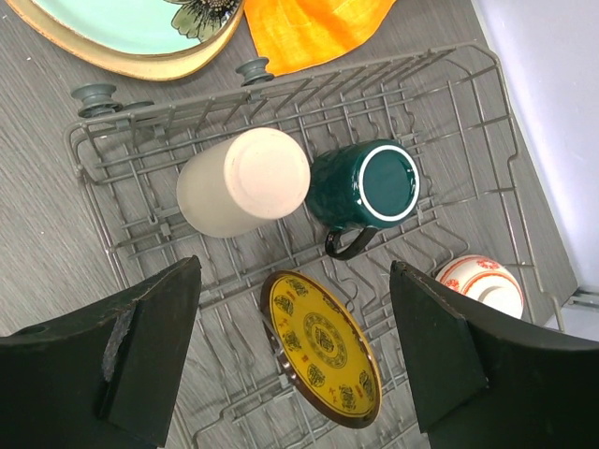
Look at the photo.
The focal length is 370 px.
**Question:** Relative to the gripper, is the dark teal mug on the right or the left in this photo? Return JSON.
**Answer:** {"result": "right"}

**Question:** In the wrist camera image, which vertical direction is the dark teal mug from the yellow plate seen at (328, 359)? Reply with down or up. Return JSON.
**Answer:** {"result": "up"}

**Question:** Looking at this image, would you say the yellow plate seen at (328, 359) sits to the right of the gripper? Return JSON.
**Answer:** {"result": true}

